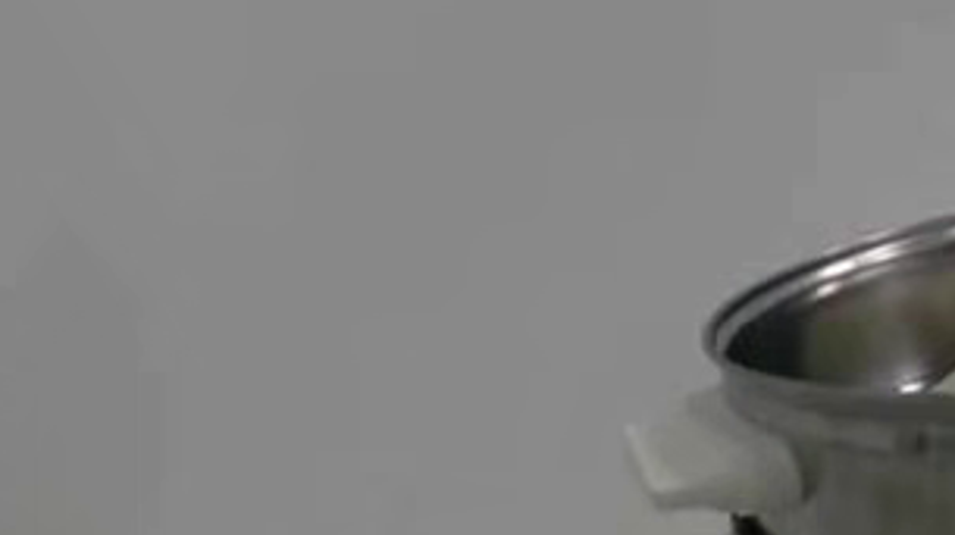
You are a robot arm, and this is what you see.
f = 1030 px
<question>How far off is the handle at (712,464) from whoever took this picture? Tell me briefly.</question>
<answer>Along the camera's viewing axis, the handle at (712,464) is 327 mm out.</answer>
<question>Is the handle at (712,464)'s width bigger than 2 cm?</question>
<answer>Yes.</answer>
